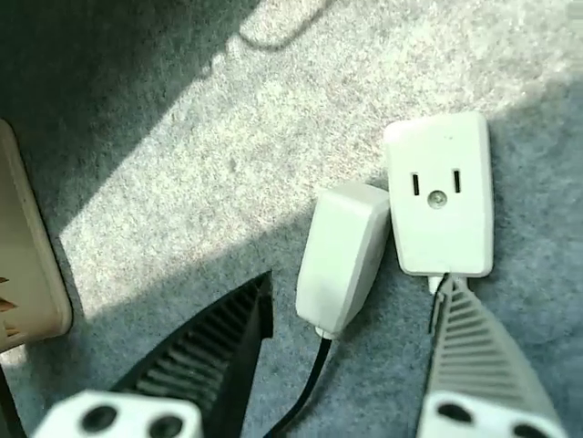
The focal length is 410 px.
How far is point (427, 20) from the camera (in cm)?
13.7
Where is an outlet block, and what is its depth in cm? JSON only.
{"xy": [439, 193], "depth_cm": 12.7}
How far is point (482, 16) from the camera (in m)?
0.130
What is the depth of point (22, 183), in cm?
24.5
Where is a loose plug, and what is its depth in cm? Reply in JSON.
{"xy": [339, 258], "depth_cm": 14.2}
